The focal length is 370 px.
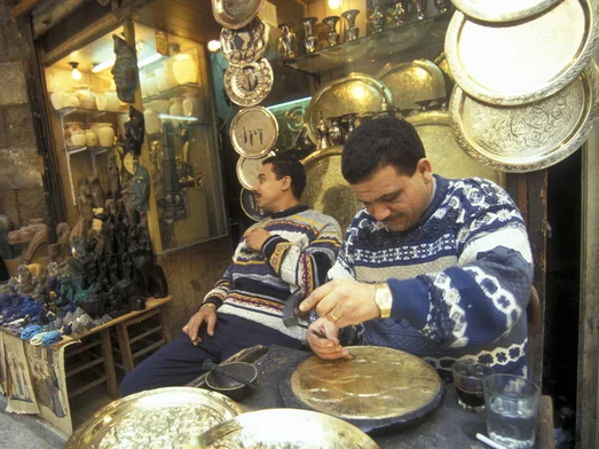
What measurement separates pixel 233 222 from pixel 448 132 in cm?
278

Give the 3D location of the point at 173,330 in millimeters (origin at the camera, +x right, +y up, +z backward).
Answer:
(-1290, -1083, -3740)

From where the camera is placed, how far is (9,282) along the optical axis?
3.65m

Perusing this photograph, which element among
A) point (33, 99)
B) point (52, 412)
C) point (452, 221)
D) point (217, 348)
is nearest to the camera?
point (452, 221)

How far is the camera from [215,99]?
4.25m

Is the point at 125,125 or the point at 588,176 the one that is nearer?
the point at 588,176

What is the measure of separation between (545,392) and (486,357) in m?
1.75

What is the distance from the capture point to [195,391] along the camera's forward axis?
1.08 m

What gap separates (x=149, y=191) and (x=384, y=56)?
2.43 meters

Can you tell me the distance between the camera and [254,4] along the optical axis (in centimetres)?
259

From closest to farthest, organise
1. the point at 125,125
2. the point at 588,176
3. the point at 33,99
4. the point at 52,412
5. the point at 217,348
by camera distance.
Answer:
the point at 588,176
the point at 217,348
the point at 52,412
the point at 125,125
the point at 33,99

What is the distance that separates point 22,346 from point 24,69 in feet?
12.4

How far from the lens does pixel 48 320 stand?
2927 mm

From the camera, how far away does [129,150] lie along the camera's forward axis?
361cm

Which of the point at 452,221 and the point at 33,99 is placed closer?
the point at 452,221

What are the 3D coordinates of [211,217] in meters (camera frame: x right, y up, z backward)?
(-1.04, 0.09, -4.31)

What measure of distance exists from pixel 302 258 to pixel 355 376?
109cm

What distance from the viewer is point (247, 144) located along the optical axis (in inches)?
115

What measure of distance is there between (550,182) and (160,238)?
10.7 ft

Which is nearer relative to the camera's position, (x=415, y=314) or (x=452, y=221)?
(x=415, y=314)

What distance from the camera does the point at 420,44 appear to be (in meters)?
2.69

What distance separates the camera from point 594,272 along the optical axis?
1.96m

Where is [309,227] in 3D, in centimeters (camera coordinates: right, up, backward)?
(7, -2, -246)
